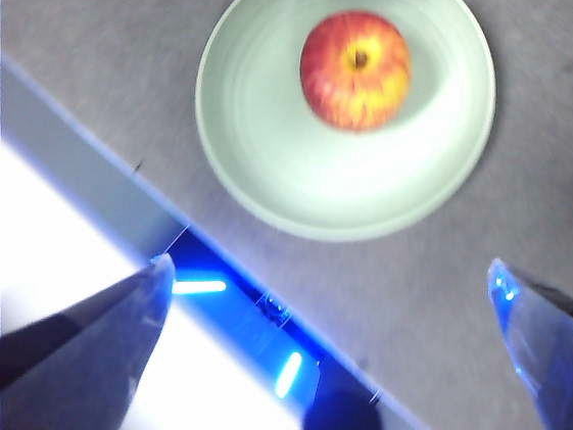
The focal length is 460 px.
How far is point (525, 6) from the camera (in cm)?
32.5
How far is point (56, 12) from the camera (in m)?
0.365
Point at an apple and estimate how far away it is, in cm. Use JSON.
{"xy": [356, 70], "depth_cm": 26.4}
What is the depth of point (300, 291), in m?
0.325
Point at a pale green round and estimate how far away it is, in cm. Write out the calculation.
Location: (256, 164)
Endpoints: (195, 95), (495, 95)
Apparent size = 495 - 195 = 300 px
Real size ≈ 20.2 cm
Distance = focal length · real size / apparent size = 460 · 20.2 / 300 = 31.0 cm
